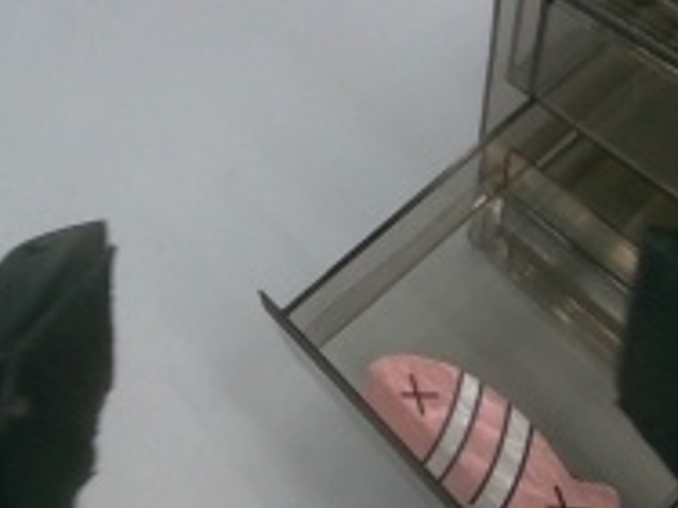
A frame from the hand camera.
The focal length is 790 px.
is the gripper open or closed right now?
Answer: It's open, with the two dark fingers wide apart.
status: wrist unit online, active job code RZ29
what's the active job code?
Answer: The active job code is RZ29.
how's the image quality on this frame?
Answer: It's a bit soft and grainy, but the main objects are still easy to make out.
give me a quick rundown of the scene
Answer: A clear, smoky-tinted plastic drawer unit sits on a pale surface with one drawer pulled out. Inside the drawer is a pink fish-shaped item with white stripes and a dark X on it. Dark gripper fingers show at the left and right edges.
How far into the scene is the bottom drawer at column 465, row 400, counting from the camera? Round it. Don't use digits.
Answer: Seventeen centimetres
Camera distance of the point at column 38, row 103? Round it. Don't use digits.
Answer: Twenty-seven centimetres
